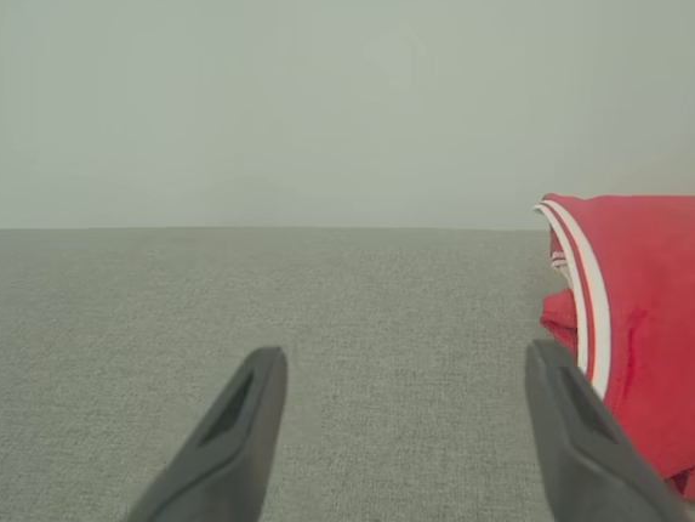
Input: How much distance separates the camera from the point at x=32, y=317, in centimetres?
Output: Looks like 41.9 cm.
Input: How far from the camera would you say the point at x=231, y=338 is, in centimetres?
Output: Around 37.1 cm.
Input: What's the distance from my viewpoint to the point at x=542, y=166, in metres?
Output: The depth is 0.642 m.
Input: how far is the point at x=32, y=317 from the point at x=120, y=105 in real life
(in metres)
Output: Just about 0.386 m.
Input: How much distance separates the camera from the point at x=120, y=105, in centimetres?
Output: 73.4 cm or so.
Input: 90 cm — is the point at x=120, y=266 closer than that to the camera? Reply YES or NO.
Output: YES.
